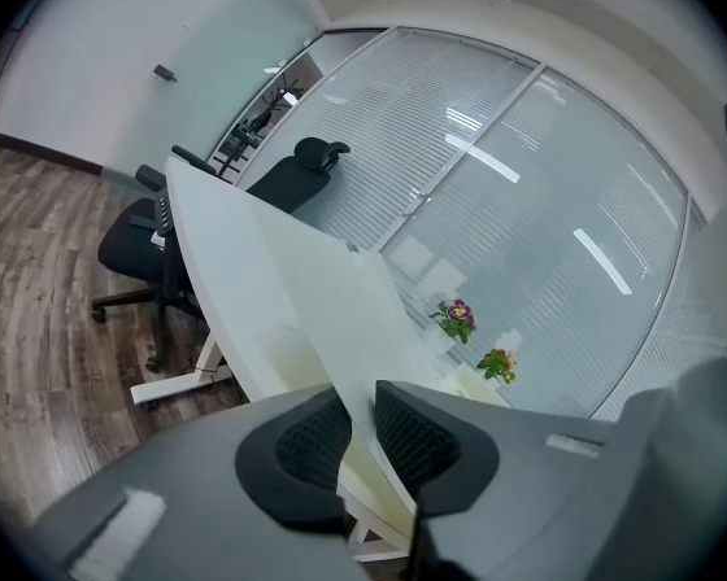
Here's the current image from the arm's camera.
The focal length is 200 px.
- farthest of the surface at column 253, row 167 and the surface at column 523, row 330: surface at column 253, row 167
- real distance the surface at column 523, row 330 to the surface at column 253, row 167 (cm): 162.1
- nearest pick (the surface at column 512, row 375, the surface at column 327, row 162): surface at column 512, row 375
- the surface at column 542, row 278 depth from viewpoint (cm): 52.6
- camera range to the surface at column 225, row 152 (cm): 147.9
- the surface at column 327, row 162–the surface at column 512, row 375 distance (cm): 103.5
